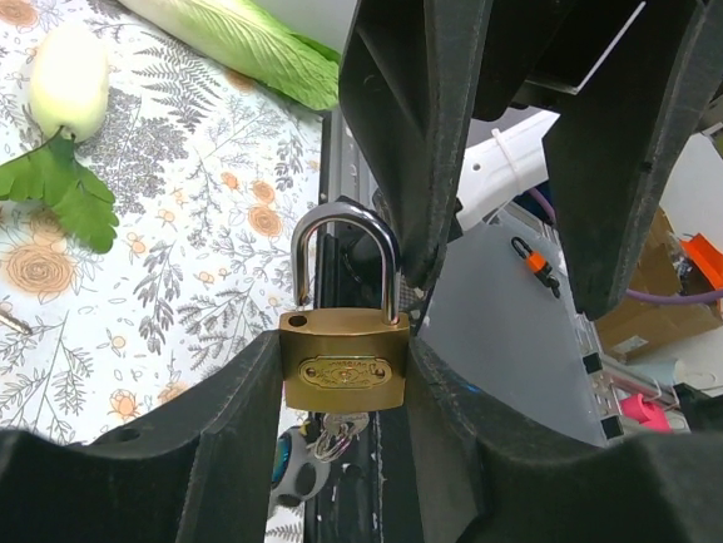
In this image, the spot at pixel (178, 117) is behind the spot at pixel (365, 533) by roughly 11 cm.
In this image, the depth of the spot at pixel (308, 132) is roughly 65 cm.
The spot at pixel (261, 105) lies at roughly 62 cm from the camera.
